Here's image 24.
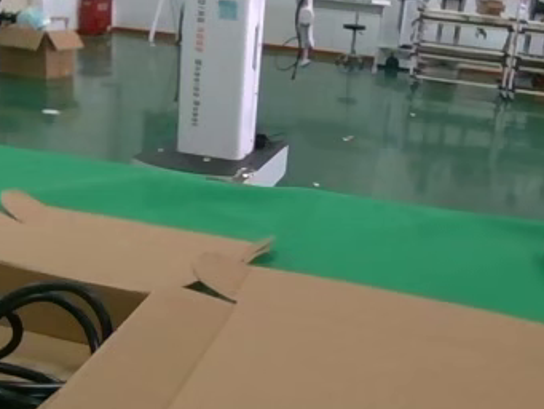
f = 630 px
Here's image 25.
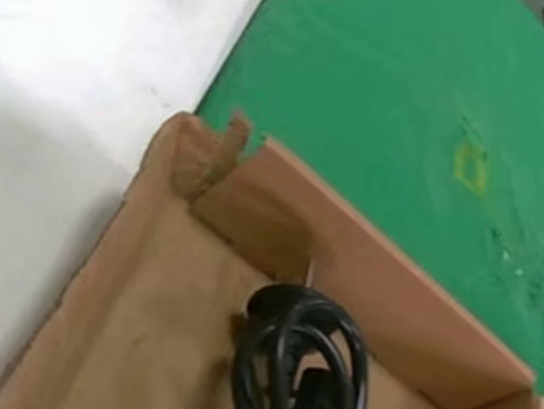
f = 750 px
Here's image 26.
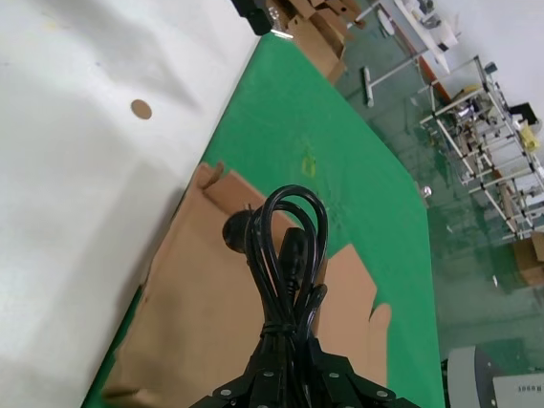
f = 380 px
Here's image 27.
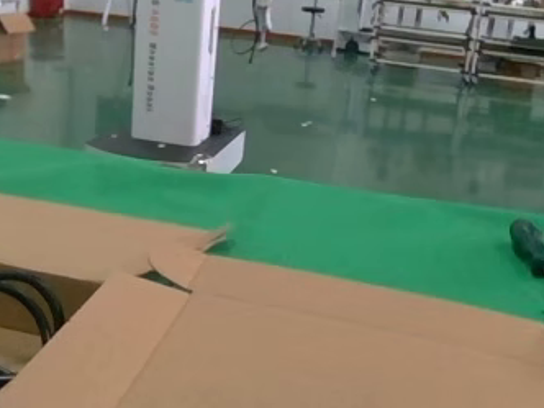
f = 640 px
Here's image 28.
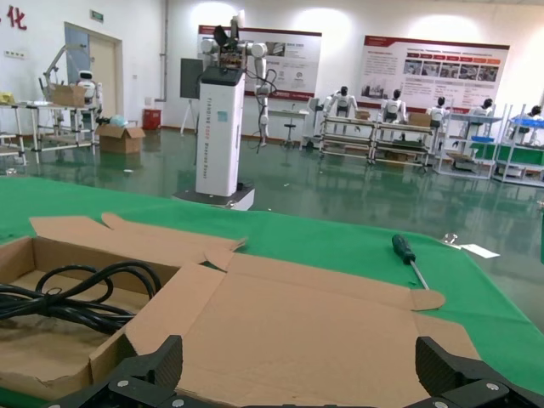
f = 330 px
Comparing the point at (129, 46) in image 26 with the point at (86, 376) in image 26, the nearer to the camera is the point at (86, 376) in image 26.
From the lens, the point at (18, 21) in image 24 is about 5.4m away.
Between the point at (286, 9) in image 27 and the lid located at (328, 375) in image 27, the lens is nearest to the lid located at (328, 375) in image 27.
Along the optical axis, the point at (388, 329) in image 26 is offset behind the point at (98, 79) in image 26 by 0.2m.
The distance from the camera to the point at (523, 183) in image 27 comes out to 3.5m.
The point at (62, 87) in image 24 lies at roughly 5.0m from the camera.
